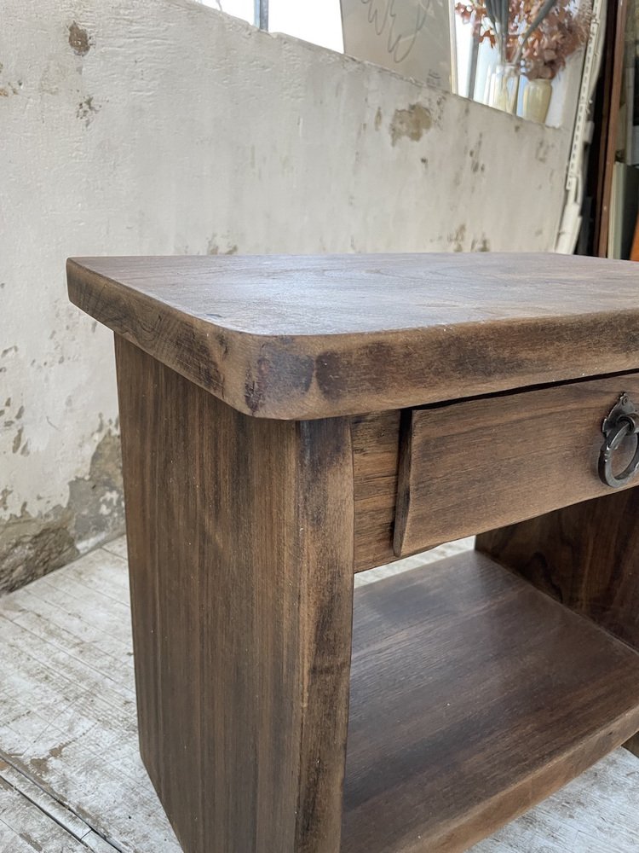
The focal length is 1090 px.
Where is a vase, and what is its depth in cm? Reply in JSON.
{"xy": [503, 88], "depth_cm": 417.2}
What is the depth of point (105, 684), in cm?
221.0
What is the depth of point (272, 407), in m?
1.431
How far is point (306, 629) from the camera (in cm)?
153.5
